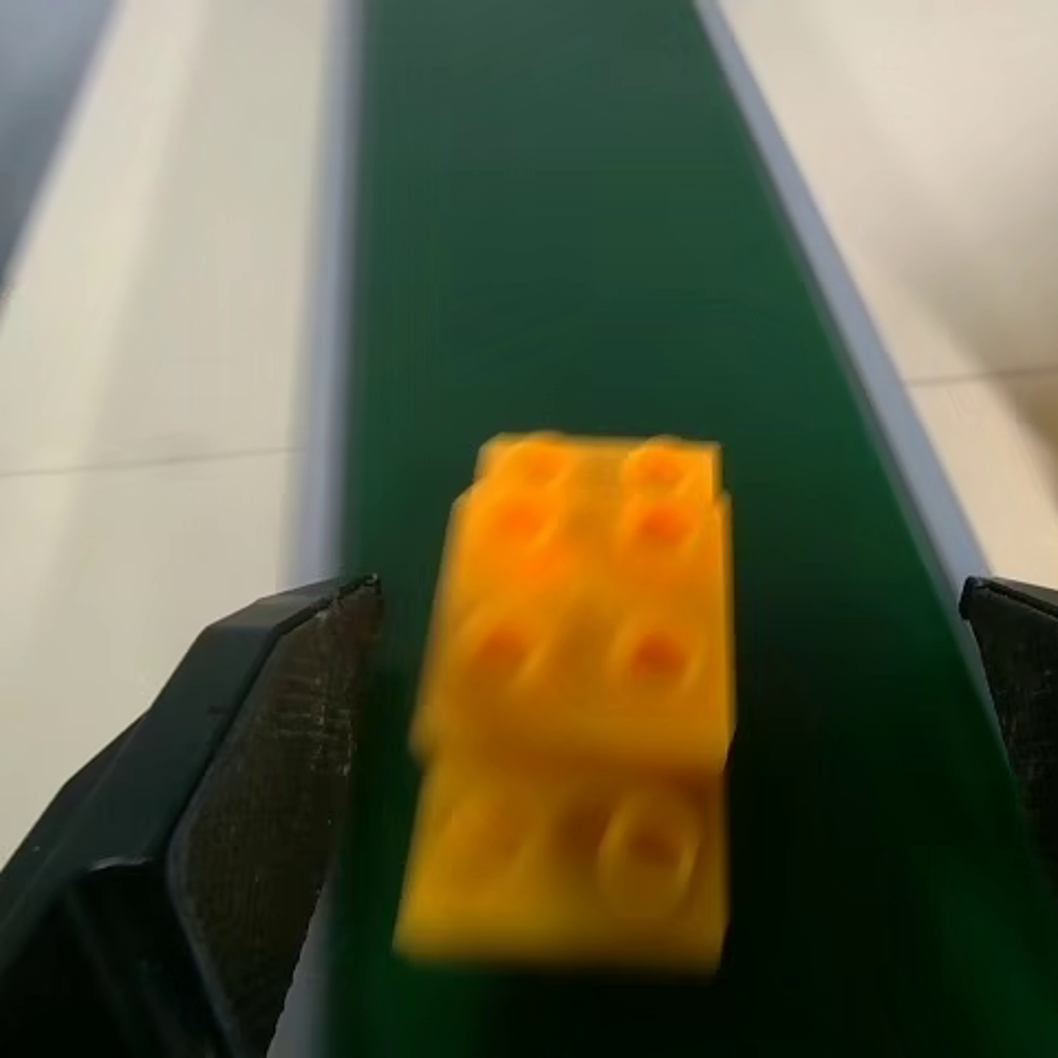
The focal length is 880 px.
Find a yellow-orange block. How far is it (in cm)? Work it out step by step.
Pixel: (576, 710)
Edges: (423, 693), (733, 708)
Size in pixels = √((733 - 423)² + (708 - 693)²) = 310 px
True size ≈ 3.1 cm
Distance from the camera = focal length · true size / size in pixels = 880 · 3.1 / 310 = 8.8 cm
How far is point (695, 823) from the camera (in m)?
0.085
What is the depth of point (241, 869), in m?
0.064
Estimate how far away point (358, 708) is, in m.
0.095
